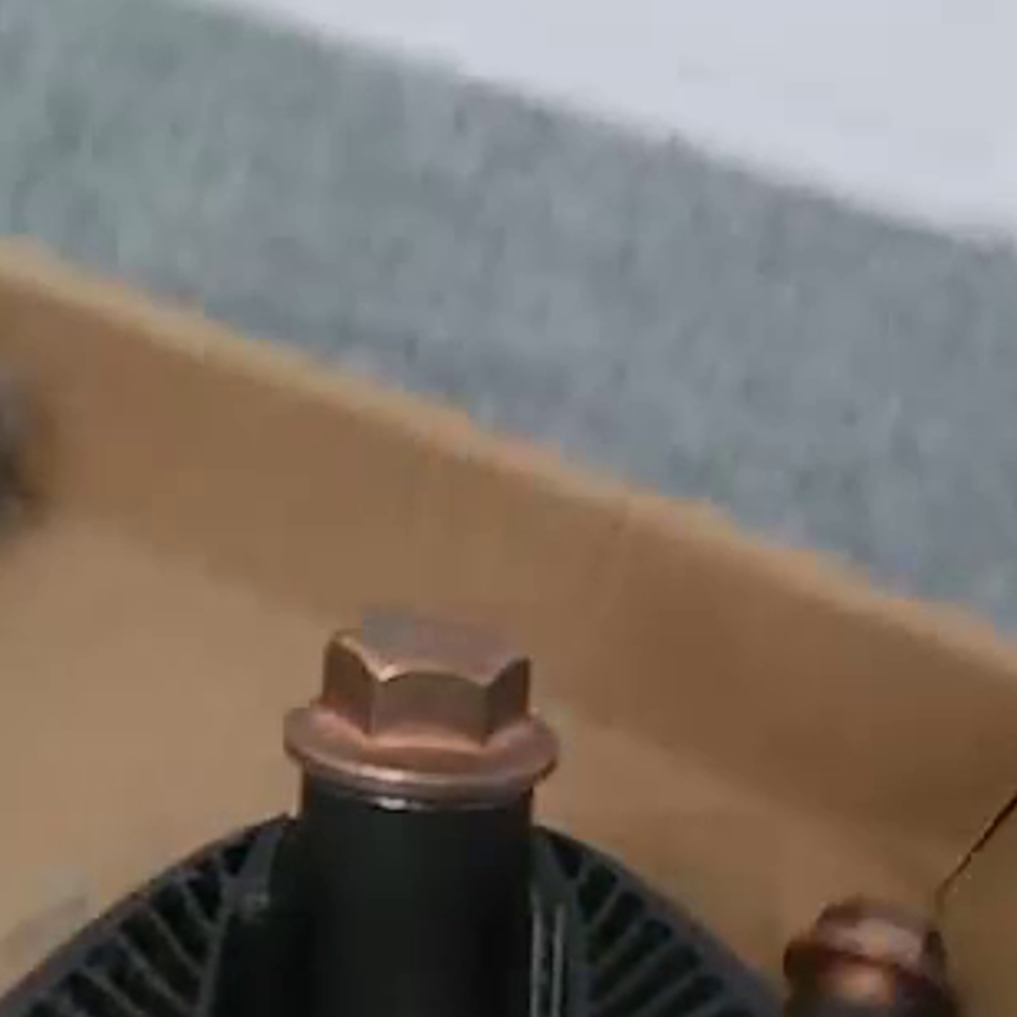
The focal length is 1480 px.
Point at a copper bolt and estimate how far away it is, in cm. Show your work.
Location: (419, 715)
Edge pixels: (412, 797), (436, 621)
Size in pixels = √((436 - 412)² + (797 - 621)²) = 178 px
Actual size ≈ 1.4 cm
Depth = focal length · actual size / size in pixels = 1480 · 1.4 / 178 = 11.6 cm
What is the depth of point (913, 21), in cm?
27.2
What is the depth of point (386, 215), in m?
0.273
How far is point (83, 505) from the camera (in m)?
0.212
